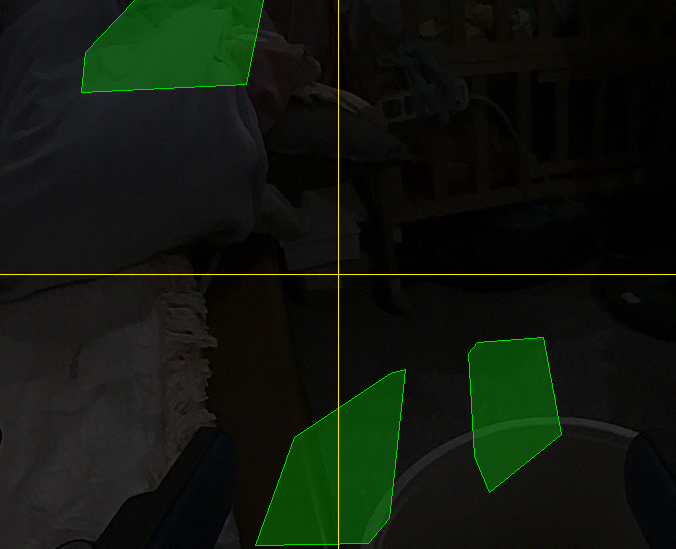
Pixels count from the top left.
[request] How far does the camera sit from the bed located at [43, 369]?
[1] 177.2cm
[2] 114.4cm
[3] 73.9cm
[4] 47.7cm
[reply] 4
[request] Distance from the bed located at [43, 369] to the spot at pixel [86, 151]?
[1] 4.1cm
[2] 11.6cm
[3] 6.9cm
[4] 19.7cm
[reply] 4
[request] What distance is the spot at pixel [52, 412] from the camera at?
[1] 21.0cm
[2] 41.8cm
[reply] 2
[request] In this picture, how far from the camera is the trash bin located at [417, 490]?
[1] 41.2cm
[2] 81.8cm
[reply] 1
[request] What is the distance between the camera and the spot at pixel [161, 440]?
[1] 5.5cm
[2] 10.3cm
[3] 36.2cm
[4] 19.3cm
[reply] 3
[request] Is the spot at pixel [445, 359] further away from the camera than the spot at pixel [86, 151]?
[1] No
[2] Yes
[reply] 2
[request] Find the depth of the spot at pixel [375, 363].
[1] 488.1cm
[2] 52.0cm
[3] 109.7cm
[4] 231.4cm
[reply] 3
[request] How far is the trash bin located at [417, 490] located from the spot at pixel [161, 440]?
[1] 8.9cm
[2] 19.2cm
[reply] 2
